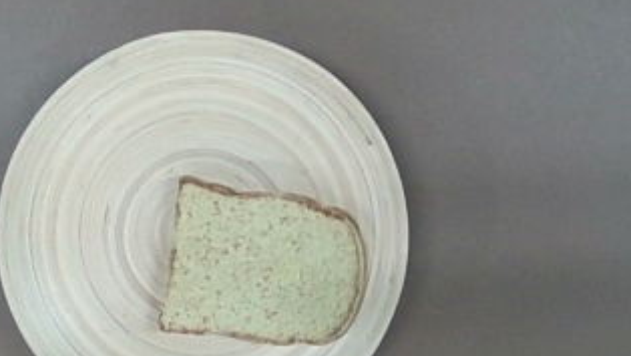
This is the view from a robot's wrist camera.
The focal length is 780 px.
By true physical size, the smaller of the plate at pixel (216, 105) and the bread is the bread.
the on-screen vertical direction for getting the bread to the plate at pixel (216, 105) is up
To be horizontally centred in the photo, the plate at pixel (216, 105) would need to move right.
